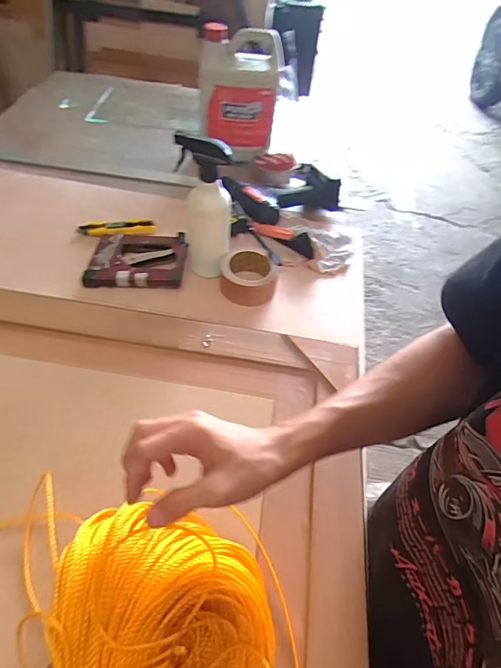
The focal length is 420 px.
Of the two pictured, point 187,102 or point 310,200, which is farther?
point 187,102

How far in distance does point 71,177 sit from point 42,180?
6.1 centimetres

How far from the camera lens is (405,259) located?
7.048 feet

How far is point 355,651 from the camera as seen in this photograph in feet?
1.461

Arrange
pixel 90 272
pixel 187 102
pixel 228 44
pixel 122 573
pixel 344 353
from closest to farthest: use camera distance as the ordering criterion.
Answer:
pixel 122 573
pixel 344 353
pixel 90 272
pixel 228 44
pixel 187 102

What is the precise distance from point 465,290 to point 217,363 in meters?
0.356

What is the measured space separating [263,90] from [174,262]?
446 millimetres

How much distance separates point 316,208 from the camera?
3.004ft

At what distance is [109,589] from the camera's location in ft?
1.042

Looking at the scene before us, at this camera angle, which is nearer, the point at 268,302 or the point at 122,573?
the point at 122,573

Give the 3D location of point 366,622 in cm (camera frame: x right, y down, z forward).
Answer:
(12.7, 31.6, 46.1)

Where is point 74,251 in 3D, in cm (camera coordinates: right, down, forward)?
(-33.5, -15.7, 79.9)

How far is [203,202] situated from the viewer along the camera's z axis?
662mm

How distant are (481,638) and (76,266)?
2.501ft

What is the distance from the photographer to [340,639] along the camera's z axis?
45.1cm

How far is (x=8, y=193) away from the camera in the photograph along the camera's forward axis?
867 mm

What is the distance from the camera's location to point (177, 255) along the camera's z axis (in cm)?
77.9

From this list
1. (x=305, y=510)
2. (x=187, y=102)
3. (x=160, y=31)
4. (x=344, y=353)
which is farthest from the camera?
(x=160, y=31)

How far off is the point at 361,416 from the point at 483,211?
256.5cm

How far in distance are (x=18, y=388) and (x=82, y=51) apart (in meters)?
2.114

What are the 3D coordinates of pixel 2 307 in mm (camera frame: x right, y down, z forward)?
(-374, -39, 636)

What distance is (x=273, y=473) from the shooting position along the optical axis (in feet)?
1.060

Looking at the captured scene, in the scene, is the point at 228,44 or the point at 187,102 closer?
the point at 228,44
